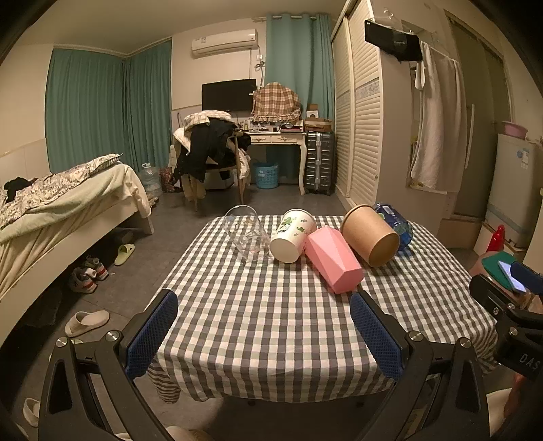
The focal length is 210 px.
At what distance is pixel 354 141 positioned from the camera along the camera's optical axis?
161.7 centimetres

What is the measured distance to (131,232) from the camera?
1.468m

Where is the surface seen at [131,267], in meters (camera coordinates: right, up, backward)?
(-0.850, -0.224, -1.139)

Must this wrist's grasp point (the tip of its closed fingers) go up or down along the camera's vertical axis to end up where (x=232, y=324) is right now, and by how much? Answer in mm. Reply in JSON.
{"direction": "down", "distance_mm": 79}

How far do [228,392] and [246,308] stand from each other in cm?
11.8

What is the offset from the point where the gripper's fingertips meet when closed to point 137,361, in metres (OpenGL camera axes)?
(-0.050, -0.017, 0.070)

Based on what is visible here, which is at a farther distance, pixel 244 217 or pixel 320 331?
pixel 244 217

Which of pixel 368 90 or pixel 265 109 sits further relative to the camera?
pixel 265 109

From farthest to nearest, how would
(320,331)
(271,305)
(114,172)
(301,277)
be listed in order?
1. (114,172)
2. (301,277)
3. (271,305)
4. (320,331)

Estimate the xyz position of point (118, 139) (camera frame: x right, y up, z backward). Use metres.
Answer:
(-2.356, 1.508, -2.533)

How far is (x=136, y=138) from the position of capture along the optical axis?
2717 mm

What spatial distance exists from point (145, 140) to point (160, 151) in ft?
1.255

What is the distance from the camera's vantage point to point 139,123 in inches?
102.47

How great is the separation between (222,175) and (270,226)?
1.982 metres

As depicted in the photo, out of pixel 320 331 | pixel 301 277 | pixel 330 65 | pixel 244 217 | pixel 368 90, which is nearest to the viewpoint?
pixel 320 331

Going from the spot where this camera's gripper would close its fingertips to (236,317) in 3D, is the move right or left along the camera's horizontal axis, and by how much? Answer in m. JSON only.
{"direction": "left", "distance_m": 0.035}

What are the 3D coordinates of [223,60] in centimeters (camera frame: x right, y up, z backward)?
(-53.1, 226.9, -203.0)

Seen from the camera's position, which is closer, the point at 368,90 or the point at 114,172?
the point at 114,172

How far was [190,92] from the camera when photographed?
2.292 meters

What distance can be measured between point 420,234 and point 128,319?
1.172m

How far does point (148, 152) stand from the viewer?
2.797 metres

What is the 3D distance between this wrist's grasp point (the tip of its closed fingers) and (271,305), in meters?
0.150

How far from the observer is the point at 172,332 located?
22.1 cm

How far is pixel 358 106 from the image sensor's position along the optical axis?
1.416 m

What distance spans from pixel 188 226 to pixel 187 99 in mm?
1983

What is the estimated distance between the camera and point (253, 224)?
36.5 centimetres

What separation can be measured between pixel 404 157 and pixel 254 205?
1.413 meters
